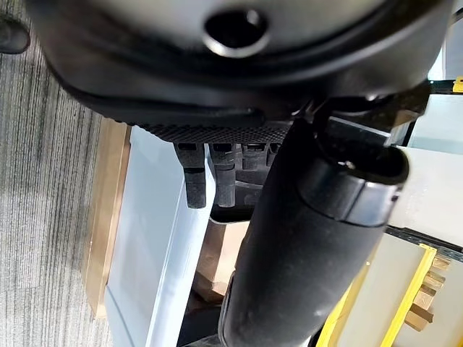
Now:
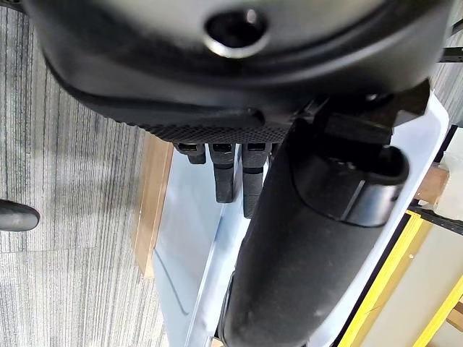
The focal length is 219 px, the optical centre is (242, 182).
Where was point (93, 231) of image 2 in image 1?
[36, 269]
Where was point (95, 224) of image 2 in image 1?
[39, 260]
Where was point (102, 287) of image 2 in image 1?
[49, 330]
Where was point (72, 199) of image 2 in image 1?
[10, 235]
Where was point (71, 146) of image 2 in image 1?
[9, 177]
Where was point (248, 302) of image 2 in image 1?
on the gripper
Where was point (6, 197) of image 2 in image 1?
out of view
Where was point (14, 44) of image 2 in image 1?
out of view
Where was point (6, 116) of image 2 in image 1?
out of view
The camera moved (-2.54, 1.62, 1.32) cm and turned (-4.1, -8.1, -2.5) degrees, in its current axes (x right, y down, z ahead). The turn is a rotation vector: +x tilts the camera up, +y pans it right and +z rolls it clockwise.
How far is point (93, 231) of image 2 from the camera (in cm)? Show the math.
In image 1: (36, 269)
Lens distortion: small
With the camera's turn undone = (36, 269) rotated by (4.1, 8.1, 2.5) degrees = (89, 236)
Shift in y = 236 − 231 = 5 px, too small to triangulate
Estimated depth ≈ 58.1 cm
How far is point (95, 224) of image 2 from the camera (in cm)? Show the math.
In image 1: (39, 260)
Lens distortion: small
With the camera's turn undone = (39, 260) rotated by (4.1, 8.1, 2.5) degrees = (91, 228)
Shift in x = 91 − 95 = -4 px, too small to triangulate
Estimated depth ≈ 57.6 cm
